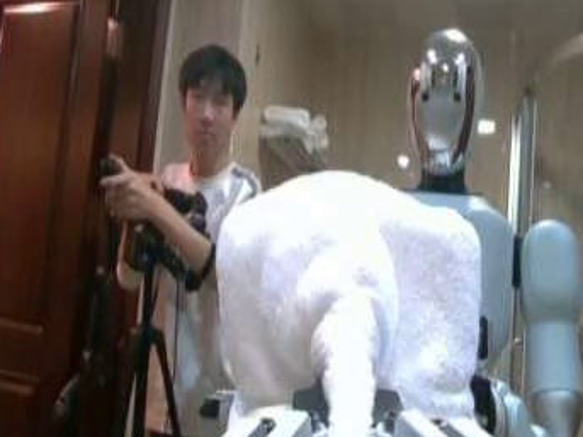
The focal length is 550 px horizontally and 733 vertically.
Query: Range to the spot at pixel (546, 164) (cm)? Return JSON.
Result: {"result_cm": 226.1}
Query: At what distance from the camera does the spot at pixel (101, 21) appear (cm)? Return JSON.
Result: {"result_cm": 200.1}
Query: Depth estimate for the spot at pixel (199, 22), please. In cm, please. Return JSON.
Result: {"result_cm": 202.2}
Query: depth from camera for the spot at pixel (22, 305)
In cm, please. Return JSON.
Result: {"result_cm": 192.6}
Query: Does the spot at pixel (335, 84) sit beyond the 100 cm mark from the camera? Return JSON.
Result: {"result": true}
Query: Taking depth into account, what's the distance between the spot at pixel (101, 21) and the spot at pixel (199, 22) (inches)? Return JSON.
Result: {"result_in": 13.8}
